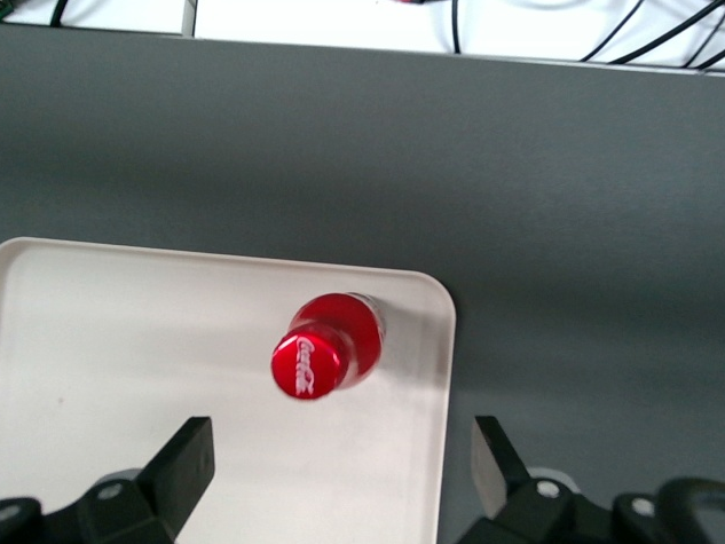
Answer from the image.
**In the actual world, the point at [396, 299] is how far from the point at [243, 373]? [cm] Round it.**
approximately 13 cm

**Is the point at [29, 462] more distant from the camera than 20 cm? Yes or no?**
yes

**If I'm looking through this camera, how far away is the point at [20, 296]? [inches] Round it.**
approximately 14 in

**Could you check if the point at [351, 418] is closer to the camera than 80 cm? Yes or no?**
yes

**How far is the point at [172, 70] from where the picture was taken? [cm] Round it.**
approximately 36 cm

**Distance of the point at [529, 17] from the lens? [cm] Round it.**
approximately 37 cm

